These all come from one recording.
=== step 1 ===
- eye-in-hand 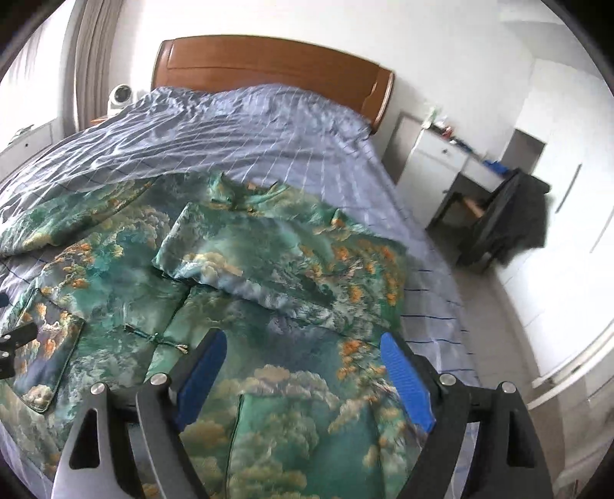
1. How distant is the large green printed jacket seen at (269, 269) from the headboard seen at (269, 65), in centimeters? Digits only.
167.7
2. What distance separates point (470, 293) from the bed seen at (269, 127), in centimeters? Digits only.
171.7
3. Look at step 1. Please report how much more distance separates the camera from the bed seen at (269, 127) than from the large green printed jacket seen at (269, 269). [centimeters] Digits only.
71.0
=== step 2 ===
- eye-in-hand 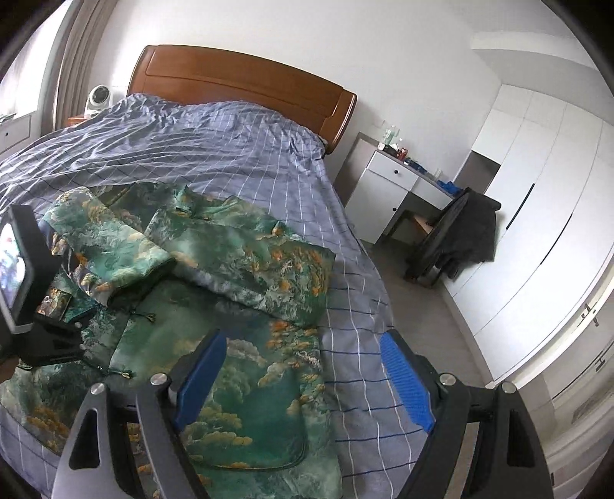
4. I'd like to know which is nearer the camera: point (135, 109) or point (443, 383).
point (443, 383)
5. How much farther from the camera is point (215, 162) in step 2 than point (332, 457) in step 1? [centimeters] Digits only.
64.1
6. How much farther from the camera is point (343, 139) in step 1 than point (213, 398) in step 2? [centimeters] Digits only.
85.3
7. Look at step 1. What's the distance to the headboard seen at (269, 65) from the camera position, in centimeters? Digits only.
120.5
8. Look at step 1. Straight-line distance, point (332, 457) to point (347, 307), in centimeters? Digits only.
17.6
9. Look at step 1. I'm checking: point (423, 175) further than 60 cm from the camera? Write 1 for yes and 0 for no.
1
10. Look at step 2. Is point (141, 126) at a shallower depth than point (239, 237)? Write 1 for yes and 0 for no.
0
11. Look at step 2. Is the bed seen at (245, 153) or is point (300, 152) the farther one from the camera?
point (300, 152)
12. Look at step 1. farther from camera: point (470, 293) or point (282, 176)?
point (470, 293)
